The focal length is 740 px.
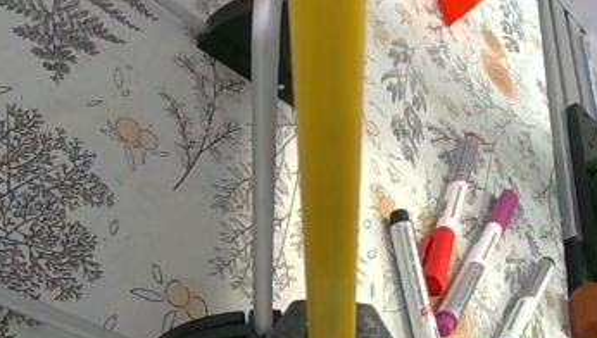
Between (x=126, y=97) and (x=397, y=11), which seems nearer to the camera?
(x=126, y=97)

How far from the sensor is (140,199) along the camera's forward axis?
24.7 cm

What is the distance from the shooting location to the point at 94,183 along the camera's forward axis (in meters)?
0.24

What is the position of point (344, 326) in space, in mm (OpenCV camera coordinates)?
(6, 19, 90)

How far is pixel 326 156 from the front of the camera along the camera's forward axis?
0.217ft

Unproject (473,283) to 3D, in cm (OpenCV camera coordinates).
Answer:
(8.3, 5.5, 34.5)

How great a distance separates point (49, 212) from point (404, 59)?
0.897 feet

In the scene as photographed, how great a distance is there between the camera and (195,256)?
0.25 m

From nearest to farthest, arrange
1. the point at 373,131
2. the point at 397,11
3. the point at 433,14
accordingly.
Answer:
the point at 373,131 → the point at 397,11 → the point at 433,14

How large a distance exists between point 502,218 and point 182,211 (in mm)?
215

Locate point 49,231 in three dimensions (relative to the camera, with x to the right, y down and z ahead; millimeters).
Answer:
(-71, 18, 217)

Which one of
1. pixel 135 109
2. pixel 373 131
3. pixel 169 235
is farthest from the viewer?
pixel 373 131

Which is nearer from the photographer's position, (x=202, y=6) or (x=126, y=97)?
(x=126, y=97)

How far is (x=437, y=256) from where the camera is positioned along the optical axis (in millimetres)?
338

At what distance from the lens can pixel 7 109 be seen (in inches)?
9.05

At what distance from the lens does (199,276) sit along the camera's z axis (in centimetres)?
24.6

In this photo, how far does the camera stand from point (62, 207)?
0.735 ft

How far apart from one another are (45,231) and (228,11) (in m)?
0.13

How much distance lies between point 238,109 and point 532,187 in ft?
0.83

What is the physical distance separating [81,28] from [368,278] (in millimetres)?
147

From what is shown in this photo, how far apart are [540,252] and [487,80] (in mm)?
143

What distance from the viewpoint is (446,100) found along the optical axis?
456mm

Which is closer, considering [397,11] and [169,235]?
[169,235]
